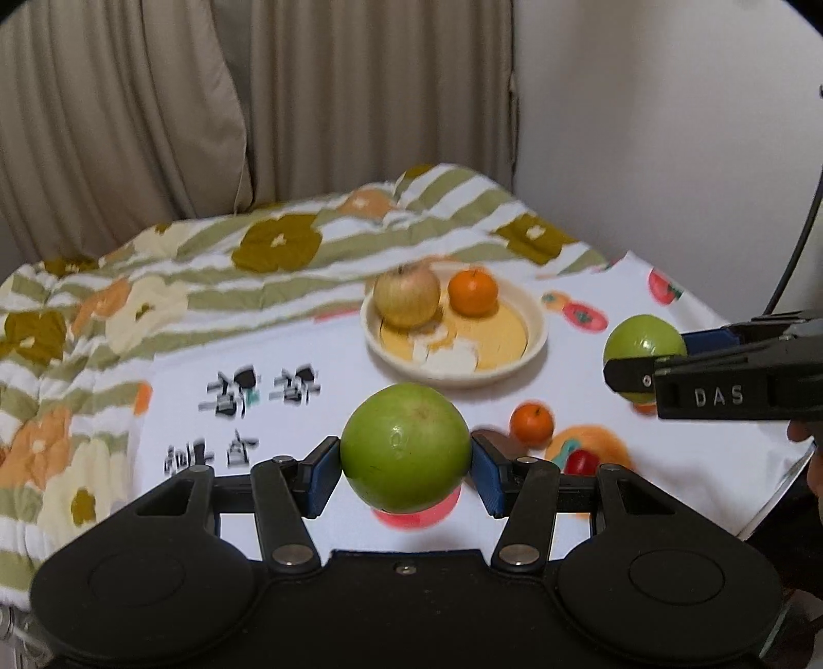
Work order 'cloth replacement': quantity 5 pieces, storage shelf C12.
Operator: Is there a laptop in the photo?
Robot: No, there is no laptop in view.
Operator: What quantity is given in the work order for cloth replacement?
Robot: The quantity given is 5 pieces.
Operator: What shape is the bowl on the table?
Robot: The bowl is round.
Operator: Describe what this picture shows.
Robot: A black gripper holds a round green fruit above a table with a printed cloth, where a bowl and more fruit are set out, while another gripper on the right holds a second green fruit.
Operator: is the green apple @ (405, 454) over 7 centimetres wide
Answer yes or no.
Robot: no
